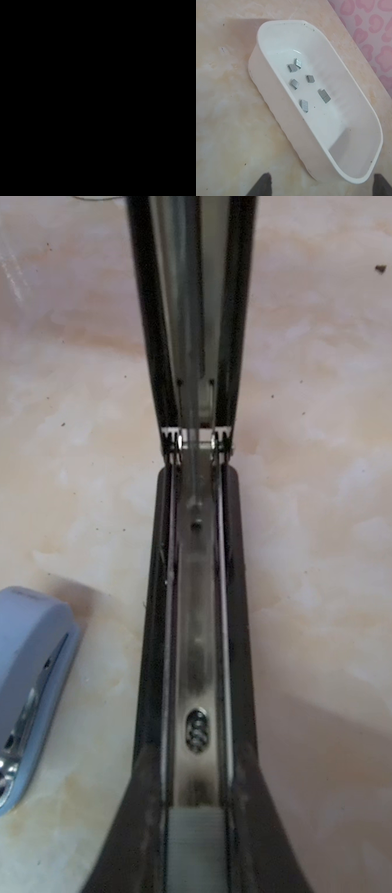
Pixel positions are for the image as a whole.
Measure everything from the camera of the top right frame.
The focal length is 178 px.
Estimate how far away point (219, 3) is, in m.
0.301
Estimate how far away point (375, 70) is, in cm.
67.5
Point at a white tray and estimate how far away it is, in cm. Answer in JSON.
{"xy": [375, 143], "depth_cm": 30.1}
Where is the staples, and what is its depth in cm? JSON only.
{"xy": [311, 79], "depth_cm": 35.4}
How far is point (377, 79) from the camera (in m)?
0.597
